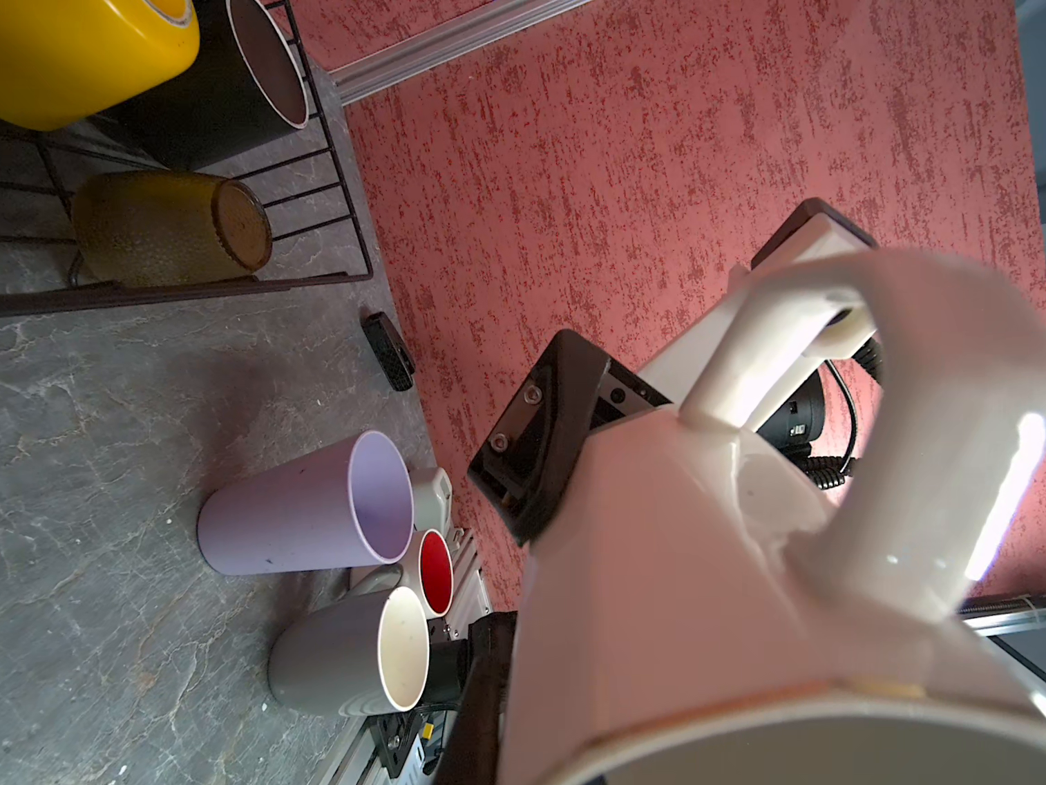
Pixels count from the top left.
<question>Listing them right to left as the camera sees them, which should I name first, the white mug located at (348, 663) or the yellow mug located at (44, 61)?</question>
<answer>The white mug</answer>
<question>Would cropping away the left half of the photo leave the black mug located at (238, 101) in it?</question>
<answer>No</answer>
<question>If you stuck a marker halfway between the lavender tumbler and the yellow mug located at (44, 61), which side of the marker would the yellow mug located at (44, 61) be on, right or left?</question>
<answer>Left</answer>
<question>In image coordinates where y increases downward, which object has the smaller y value: the white mug located at (348, 663) or the yellow mug located at (44, 61)?</question>
<answer>The yellow mug</answer>
<question>Would the lavender tumbler have to move rightward in the picture to reach its centre?</question>
<answer>Yes</answer>
<question>For the black mug located at (238, 101) to be kept by the crop, which half of the frame should be trimmed off, left or right?</question>
<answer>Right</answer>
